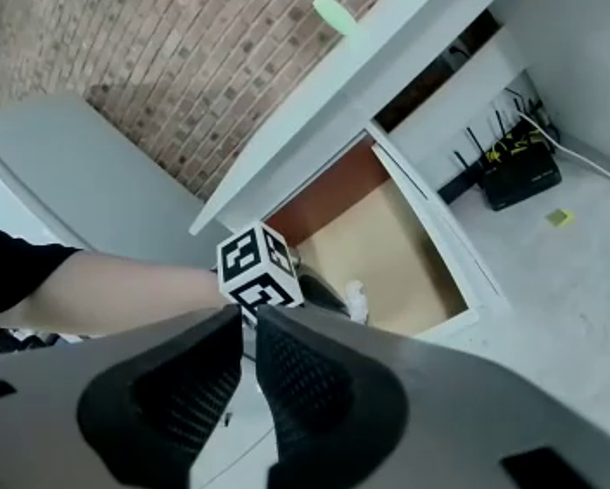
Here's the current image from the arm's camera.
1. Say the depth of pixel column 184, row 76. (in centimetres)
78.9 cm.
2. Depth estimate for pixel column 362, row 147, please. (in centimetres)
Approximately 40.8 cm.
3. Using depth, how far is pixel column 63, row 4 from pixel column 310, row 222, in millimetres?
Just about 1422 mm.
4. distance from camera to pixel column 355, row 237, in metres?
0.533 m, roughly.
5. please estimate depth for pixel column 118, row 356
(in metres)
Close to 0.060 m.
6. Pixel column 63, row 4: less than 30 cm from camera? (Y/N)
N.
